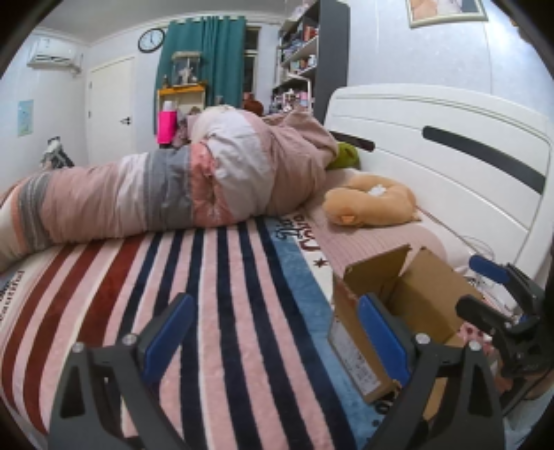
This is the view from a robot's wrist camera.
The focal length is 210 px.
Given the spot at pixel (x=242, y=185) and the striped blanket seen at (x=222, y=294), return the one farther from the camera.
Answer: the spot at pixel (x=242, y=185)
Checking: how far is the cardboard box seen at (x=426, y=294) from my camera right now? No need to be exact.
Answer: 27 centimeters
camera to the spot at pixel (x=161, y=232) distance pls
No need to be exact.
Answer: 61 centimeters
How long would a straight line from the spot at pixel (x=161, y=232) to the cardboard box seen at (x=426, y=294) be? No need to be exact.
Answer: 70 centimeters
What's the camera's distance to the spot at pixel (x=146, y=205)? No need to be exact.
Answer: 52 centimeters
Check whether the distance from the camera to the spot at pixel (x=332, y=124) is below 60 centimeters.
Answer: no
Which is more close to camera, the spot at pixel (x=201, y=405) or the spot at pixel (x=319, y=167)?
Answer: the spot at pixel (x=201, y=405)
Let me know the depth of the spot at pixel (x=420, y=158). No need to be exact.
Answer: 64 centimeters
